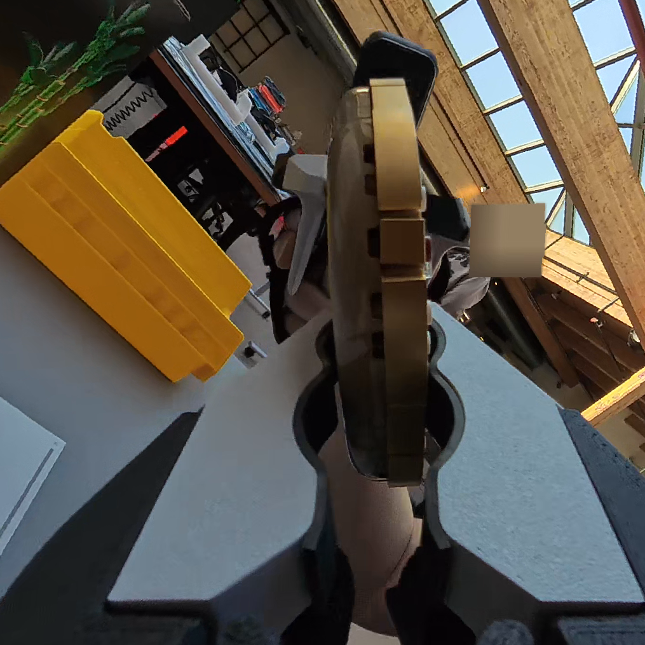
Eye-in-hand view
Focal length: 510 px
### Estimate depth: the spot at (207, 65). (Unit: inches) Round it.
78

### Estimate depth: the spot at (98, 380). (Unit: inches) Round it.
19

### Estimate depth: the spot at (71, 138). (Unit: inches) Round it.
27

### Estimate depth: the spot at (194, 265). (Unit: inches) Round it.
30

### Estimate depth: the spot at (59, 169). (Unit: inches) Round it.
20

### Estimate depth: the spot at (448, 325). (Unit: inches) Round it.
5

